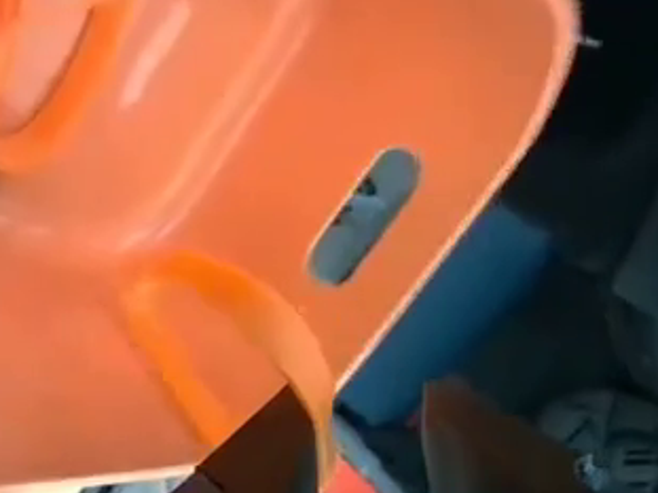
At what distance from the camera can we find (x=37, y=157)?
124mm

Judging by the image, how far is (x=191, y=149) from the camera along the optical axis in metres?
0.154

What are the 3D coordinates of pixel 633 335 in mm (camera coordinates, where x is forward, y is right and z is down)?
(984, 433, 128)

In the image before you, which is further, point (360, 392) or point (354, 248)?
point (360, 392)

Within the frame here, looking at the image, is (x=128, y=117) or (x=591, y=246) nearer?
(x=128, y=117)

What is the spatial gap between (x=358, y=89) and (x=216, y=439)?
7.6cm

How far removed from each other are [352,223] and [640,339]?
0.943 metres

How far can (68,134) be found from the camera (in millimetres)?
128

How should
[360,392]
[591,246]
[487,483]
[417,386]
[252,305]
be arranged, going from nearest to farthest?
1. [487,483]
2. [252,305]
3. [591,246]
4. [360,392]
5. [417,386]

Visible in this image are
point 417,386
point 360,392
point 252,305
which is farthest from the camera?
point 417,386

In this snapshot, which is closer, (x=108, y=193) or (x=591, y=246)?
(x=108, y=193)

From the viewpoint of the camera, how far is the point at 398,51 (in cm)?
13.9

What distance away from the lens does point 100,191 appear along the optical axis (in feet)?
0.467

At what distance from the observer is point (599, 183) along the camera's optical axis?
668mm

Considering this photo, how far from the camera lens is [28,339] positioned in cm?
11.7

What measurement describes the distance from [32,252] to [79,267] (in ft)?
0.034

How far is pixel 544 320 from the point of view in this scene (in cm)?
113.9

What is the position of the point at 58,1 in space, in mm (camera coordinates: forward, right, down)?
(117, -46, -41)

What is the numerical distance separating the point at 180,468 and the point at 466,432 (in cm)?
5.8

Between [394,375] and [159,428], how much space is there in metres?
1.049

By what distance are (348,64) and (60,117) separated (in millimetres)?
59

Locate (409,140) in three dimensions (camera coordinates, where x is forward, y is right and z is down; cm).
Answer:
(14.1, 1.6, -2.1)

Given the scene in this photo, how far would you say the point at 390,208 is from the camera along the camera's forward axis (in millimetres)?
143
